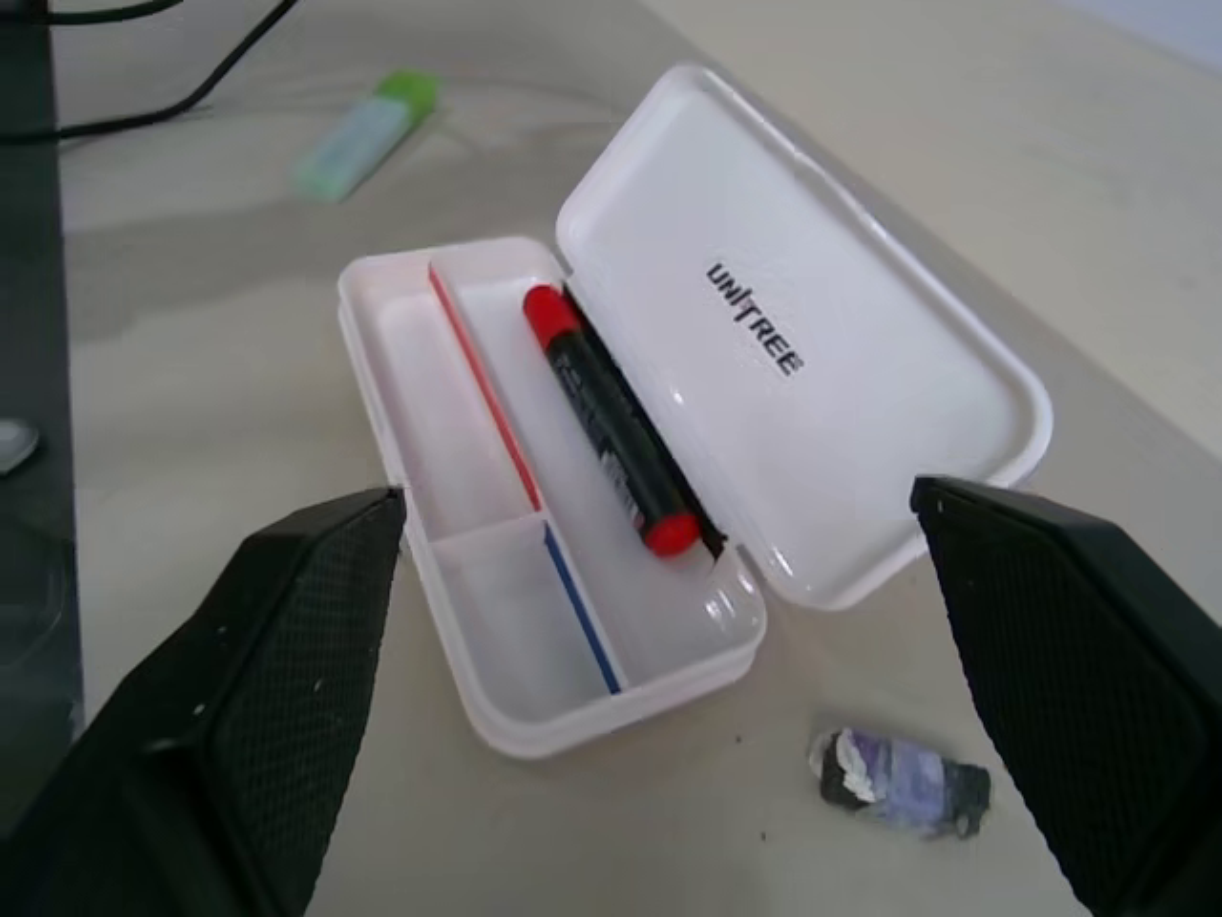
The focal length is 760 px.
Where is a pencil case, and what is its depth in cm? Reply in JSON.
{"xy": [659, 652], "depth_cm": 20.9}
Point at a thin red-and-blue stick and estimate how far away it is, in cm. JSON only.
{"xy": [529, 488], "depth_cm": 23.7}
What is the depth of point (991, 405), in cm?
17.7
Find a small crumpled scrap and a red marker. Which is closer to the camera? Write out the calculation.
Small crumpled scrap: pixel (898, 780), depth ~ 18.0 cm
Red marker: pixel (608, 419), depth ~ 24.0 cm
Comparison: 18.0 < 24.0
Closer: small crumpled scrap
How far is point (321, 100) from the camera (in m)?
0.418
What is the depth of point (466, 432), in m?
0.255
